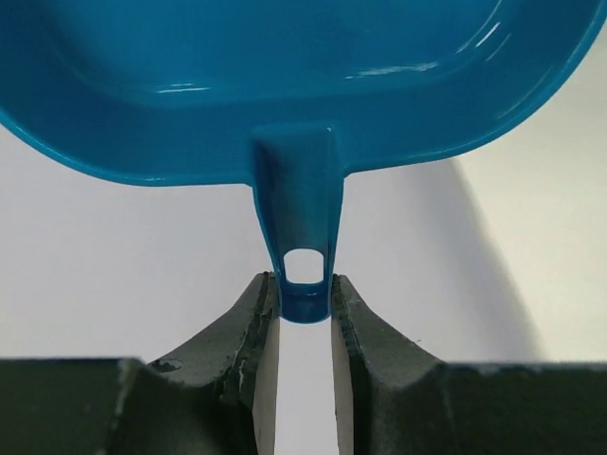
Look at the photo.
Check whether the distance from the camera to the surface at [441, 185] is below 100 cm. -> yes
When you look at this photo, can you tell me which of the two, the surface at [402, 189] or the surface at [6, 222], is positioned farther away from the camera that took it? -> the surface at [402, 189]
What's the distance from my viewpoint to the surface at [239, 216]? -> ~52.5 cm
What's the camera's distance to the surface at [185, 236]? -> ~50.2 cm
